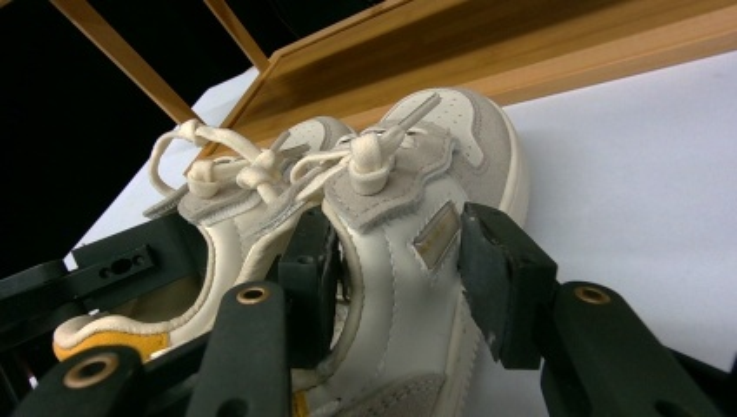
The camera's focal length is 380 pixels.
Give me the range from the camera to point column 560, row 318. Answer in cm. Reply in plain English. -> The z-distance from the camera to point column 560, row 318 is 6.4 centimetres.
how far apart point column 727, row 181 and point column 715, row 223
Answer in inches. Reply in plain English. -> The distance of point column 727, row 181 from point column 715, row 223 is about 0.7 inches.
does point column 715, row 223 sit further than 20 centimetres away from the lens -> No
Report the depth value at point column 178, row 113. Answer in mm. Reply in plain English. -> The estimated depth of point column 178, row 113 from the camera is 362 millimetres.
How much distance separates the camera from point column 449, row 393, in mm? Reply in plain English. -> The distance between the lens and point column 449, row 393 is 91 millimetres.
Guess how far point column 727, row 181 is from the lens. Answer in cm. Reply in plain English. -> Point column 727, row 181 has a depth from the camera of 13.5 centimetres.
